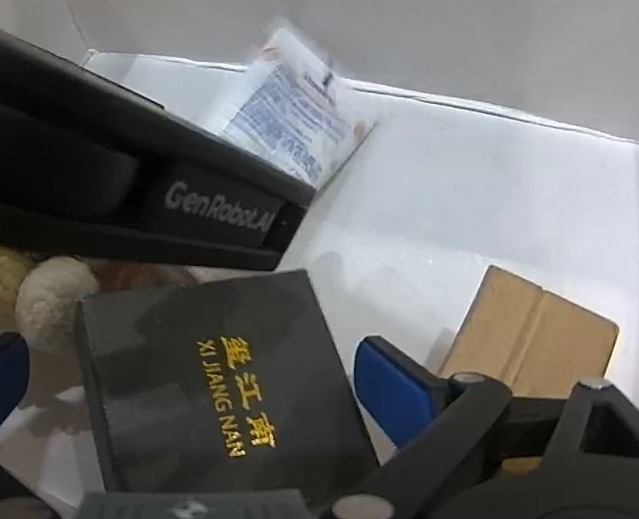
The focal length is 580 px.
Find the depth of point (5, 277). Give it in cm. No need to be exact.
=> about 16 cm
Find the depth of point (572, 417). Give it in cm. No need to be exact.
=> about 8 cm
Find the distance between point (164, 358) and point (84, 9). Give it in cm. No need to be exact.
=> about 21 cm
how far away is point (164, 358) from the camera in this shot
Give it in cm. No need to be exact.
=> about 12 cm
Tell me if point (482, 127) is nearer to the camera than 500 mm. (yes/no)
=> yes
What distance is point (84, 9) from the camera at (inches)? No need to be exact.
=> about 10 in
